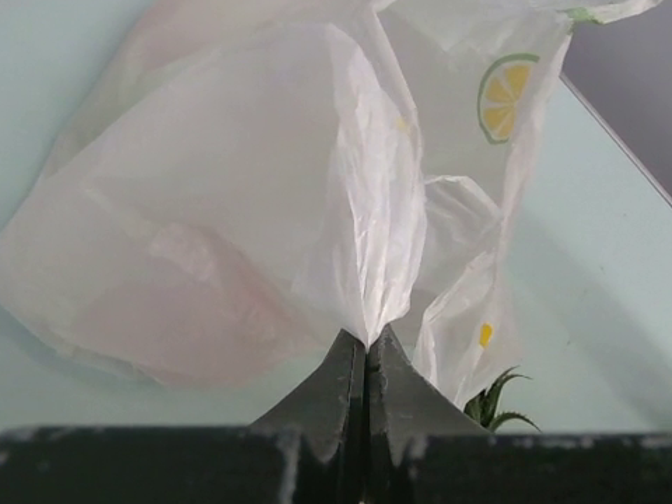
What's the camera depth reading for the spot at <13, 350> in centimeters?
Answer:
33.7 cm or so.
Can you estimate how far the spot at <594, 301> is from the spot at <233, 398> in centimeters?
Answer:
Straight line: 37.4 cm.
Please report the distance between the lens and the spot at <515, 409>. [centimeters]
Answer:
It's roughly 45.8 cm from the lens.
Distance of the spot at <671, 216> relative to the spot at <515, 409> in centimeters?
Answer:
I'd say 35.5 cm.
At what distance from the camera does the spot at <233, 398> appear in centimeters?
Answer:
37.5 cm from the camera.
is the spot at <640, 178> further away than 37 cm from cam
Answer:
yes
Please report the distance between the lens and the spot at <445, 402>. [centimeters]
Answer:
Somewhere near 9.1 cm.
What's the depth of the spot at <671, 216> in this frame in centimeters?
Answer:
Around 63.5 cm.
